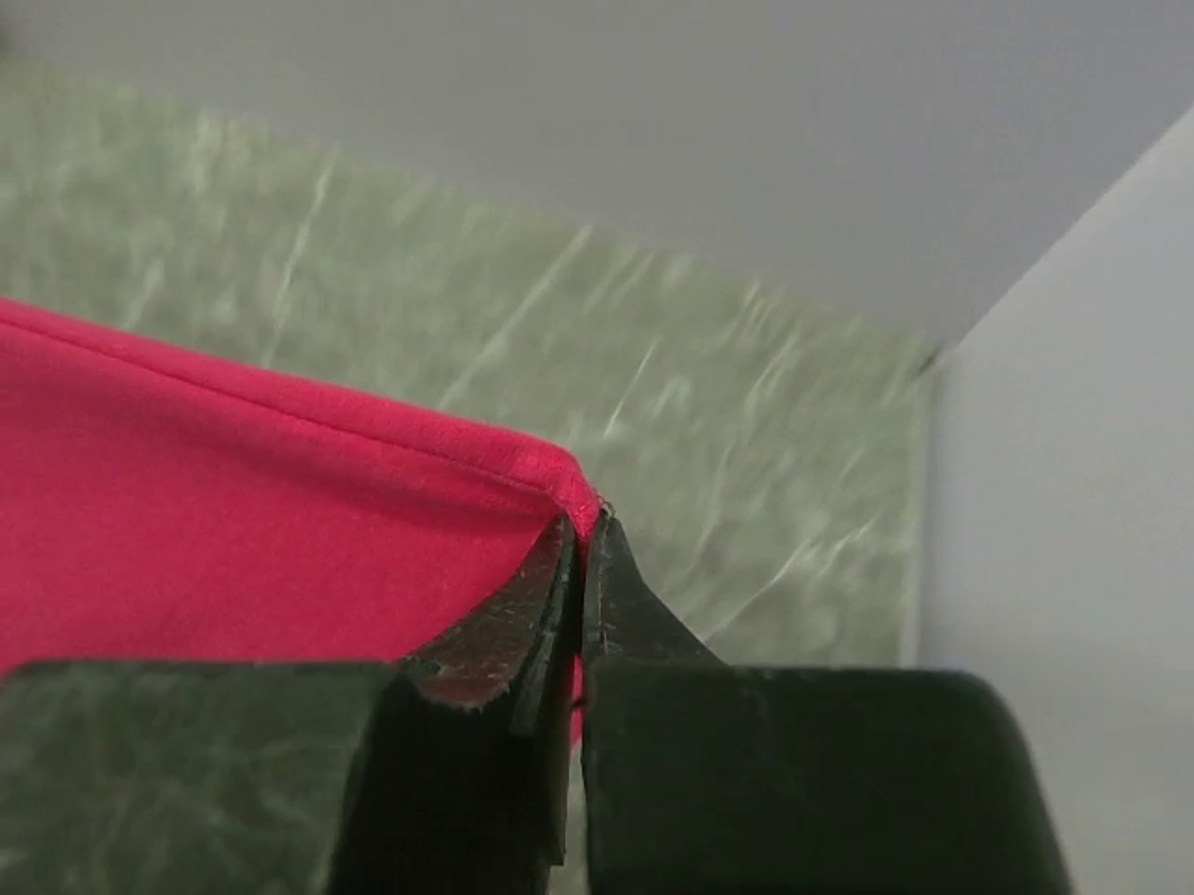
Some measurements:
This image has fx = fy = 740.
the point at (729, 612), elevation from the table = 0.0 in
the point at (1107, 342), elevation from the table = 7.0 in
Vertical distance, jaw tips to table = 14.5 in
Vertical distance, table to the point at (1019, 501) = 3.5 in
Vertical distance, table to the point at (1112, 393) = 7.0 in
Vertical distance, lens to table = 20.0 in
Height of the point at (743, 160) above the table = 4.6 in
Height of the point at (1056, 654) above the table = 4.8 in
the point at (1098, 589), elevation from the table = 6.1 in
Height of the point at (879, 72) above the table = 8.6 in
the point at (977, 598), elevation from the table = 1.8 in
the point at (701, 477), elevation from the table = 0.0 in
